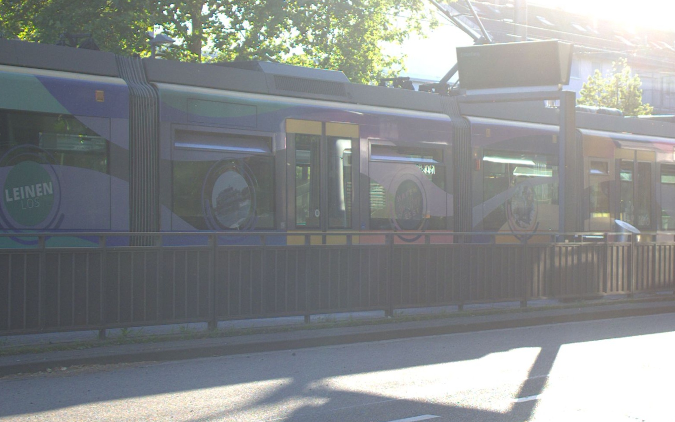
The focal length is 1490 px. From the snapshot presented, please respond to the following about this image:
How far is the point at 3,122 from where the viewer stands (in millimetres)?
18637

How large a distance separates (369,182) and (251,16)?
681 inches

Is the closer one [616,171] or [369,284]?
[369,284]

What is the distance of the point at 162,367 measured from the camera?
13.0 metres

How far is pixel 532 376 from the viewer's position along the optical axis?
518 inches

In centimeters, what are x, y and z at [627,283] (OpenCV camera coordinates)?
(406, 101, 2078)

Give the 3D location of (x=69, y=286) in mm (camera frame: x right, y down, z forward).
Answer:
(-2344, 653, 13081)

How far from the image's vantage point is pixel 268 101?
18977 mm

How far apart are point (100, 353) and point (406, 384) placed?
2.74m

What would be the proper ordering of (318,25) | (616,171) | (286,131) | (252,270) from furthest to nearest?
(318,25) > (616,171) > (286,131) > (252,270)

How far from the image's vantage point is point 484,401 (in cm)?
1135

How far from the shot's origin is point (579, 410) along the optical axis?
36.2 ft

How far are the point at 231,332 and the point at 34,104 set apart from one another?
3.53 m

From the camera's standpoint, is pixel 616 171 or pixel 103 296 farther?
pixel 616 171

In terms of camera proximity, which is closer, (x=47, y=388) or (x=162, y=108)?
(x=47, y=388)

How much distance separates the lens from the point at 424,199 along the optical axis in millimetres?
21465

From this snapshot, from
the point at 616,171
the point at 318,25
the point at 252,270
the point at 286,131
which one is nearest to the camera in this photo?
the point at 252,270

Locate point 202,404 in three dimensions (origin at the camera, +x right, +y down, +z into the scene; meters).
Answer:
(-1.00, 1.41, 10.97)

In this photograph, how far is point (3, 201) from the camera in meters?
15.7

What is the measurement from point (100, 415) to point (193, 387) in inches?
62.0

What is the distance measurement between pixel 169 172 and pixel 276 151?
1795mm

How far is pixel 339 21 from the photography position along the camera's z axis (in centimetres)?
3890

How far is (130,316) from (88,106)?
385cm
